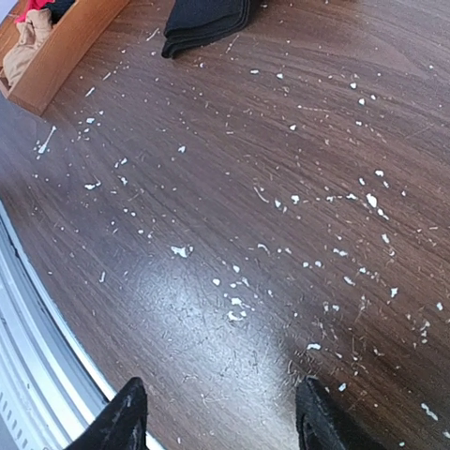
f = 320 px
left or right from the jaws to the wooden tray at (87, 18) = left
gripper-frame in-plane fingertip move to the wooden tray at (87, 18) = left 13.9 cm, up 17.9 cm
